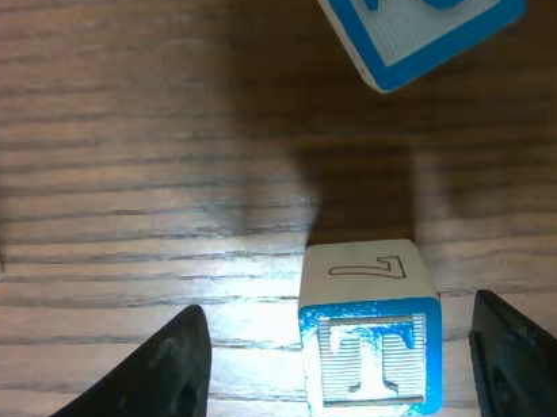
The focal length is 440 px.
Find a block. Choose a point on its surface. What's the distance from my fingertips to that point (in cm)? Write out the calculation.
Where the fingertips would meet: at (328, 339), depth ≈ 9.5 cm
Block: at (370, 308), depth ≈ 9.1 cm
Ahead = object depth - fingertip depth = 9.1 - 9.5 = -0.4 cm
Right of the fingertips ≈ 0.9 cm
Down from the fingertips ≈ -0.8 cm
Distance = √(ahead² + right² + down²) = √((-0.4)² + 0.9² + (-0.8)²) = 1.3 cm
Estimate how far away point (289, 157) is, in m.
0.114
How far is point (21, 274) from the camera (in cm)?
12.2
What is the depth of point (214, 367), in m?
0.130
